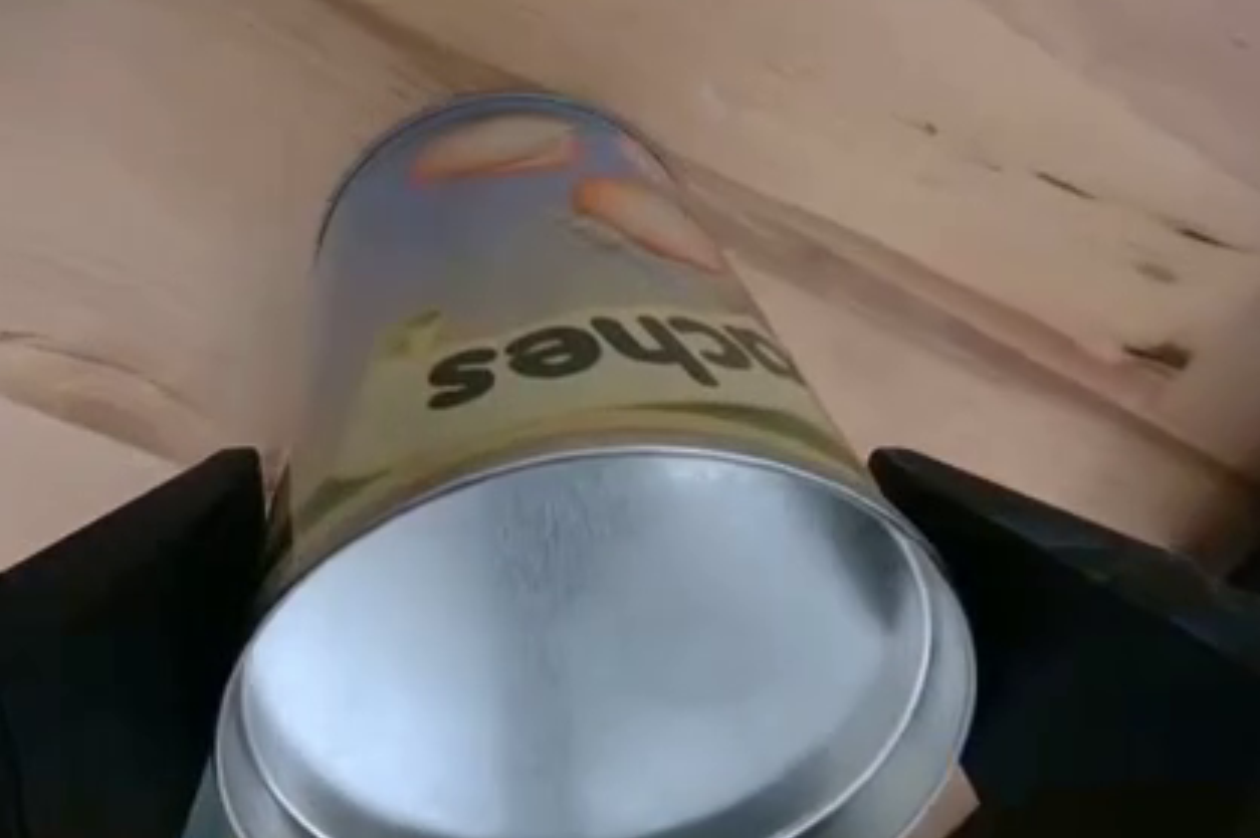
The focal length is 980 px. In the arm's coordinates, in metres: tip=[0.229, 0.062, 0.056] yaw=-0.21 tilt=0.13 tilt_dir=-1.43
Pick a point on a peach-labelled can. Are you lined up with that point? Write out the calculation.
Peach-labelled can: at (571, 556)
Where the gripper would land: (581, 482)
Gap right in the picture ≈ -0.005 m
Gap up in the picture ≈ 0.007 m (measured parallel to the ground, though from here the point appears below the landing spot)
Picture right, in the arm's axes = (cos(yaw), sin(yaw)) = (cos(-0.21), sin(-0.21)) = (0.978, -0.208)
Picture up, in the arm's axes = (-sin(yaw), cos(yaw)) = (0.208, 0.978)
Move = gap right · picture right + gap up · picture up = -0.005 · (0.978, -0.208) + 0.007 · (0.208, 0.978) = (-0.003, 0.008) m
Target = tip + move = (0.229, 0.062) + (-0.003, 0.008) = (0.226, 0.070) m
Length of the move = √((-0.003)² + 0.008²) = 0.009 m
Lined up (within 0.02 m)? 0.009 < 0.02, so yes
